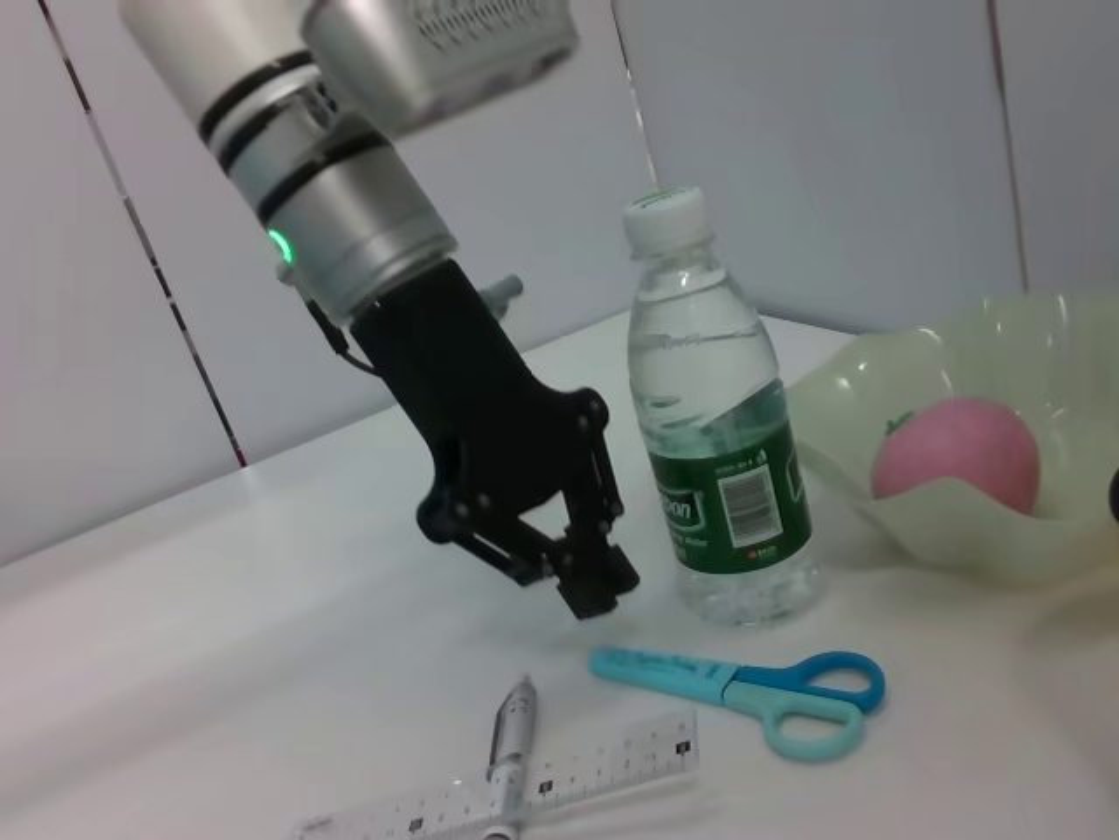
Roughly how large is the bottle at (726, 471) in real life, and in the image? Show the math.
Physical span: about 17.8 cm
Endpoints: (660, 193), (762, 622)
Span in pixels = sqrt((762 - 660)^2 + (622 - 193)^2) = 441 px
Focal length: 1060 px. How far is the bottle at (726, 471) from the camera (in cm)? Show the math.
Distance from the camera = focal length * physical span / span in pixels = 1060 * 17.8 / 441 = 42.8 cm
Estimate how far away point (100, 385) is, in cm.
77.3
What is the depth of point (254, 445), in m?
0.836
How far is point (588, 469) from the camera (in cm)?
39.9
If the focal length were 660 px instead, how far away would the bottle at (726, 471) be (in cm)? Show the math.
Distance from the camera = focal length * physical span / span in pixels = 660 * 17.8 / 441 = 26.6 cm
